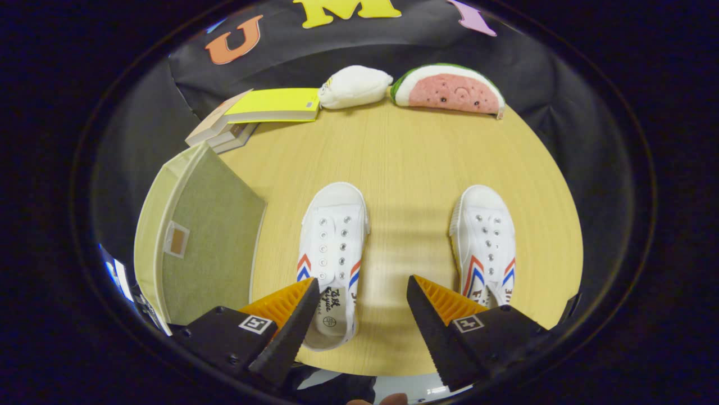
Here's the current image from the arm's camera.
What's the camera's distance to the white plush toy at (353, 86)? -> about 12.5 in
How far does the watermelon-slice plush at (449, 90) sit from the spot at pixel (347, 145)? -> about 10.5 in
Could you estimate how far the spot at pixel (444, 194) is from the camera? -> about 9.4 in
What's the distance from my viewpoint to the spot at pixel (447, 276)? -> about 7.2 in
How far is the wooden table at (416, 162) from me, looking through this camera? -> about 10.9 in
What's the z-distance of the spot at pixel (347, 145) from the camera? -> about 12.9 in
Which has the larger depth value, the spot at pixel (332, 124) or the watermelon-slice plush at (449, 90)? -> the spot at pixel (332, 124)
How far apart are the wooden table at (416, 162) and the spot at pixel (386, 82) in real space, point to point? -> about 10.3 in
